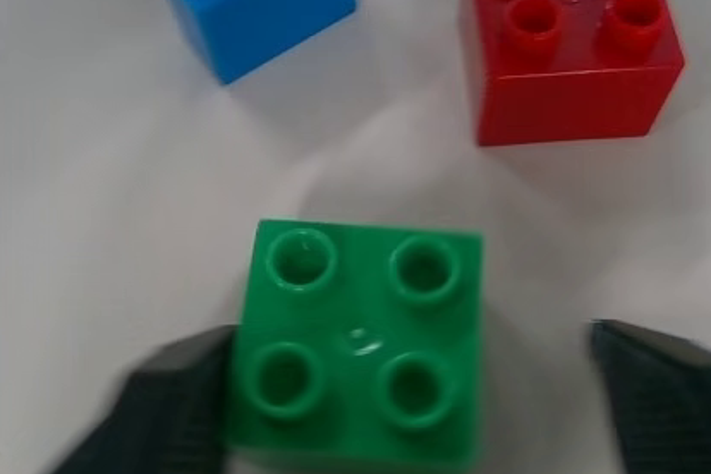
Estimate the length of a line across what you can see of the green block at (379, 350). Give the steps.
Physical size: about 3.2 cm
Opposite edges: (235, 340), (479, 358)
Size in pixels = sqrt((479 - 235)^2 + (358 - 340)^2) = 245 px
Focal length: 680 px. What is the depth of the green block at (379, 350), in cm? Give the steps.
Distance from the camera = focal length * physical size / size in pixels = 680 * 3.2 / 245 = 8.9 cm
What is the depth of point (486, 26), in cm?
11.3
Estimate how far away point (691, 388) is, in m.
0.075
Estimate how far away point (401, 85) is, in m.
0.134
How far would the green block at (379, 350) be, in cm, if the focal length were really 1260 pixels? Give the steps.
Distance from the camera = focal length * physical size / size in pixels = 1260 * 3.2 / 245 = 16.5 cm
